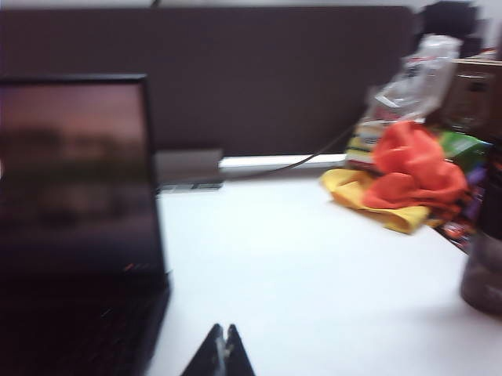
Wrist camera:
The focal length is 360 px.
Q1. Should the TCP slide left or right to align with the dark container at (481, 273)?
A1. right

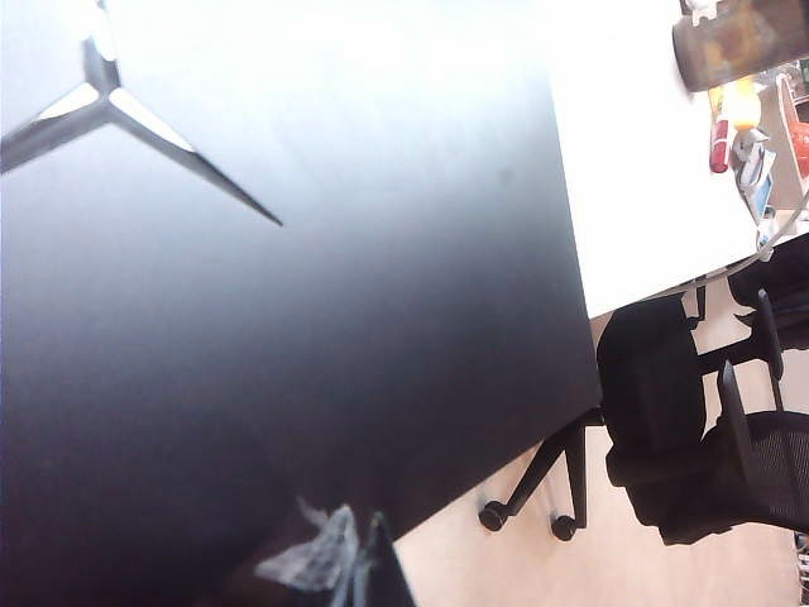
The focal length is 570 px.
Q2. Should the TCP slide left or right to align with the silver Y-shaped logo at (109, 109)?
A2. left

